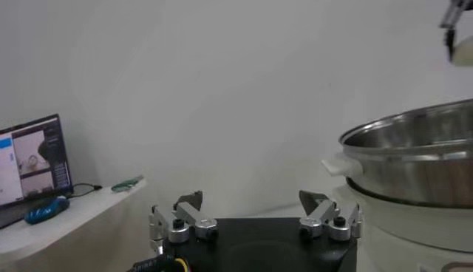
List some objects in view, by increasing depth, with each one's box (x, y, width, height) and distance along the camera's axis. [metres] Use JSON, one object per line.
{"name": "stainless steel pot", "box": [322, 99, 151, 109], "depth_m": 0.268}
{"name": "white electric cooker", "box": [322, 100, 151, 172], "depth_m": 0.284}
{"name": "blue computer mouse", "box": [24, 197, 45, 28], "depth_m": 0.518}
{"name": "laptop", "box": [0, 114, 73, 114], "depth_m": 0.741}

